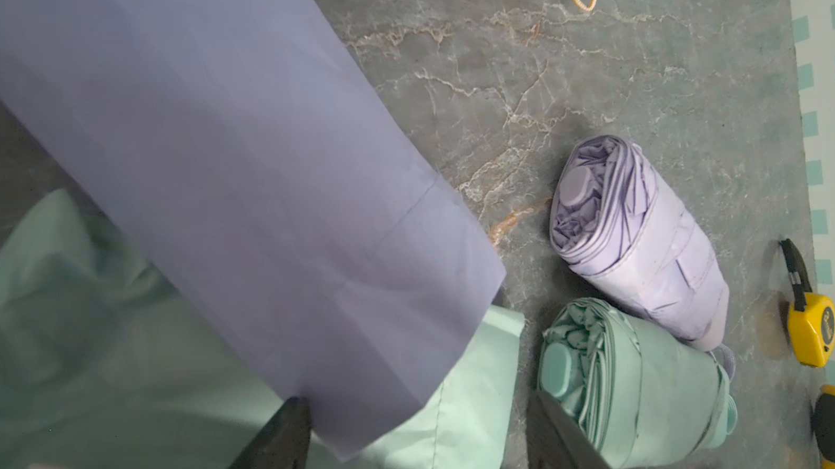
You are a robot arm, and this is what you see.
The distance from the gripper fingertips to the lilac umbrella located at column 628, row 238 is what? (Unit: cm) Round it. Estimated at 13 centimeters.
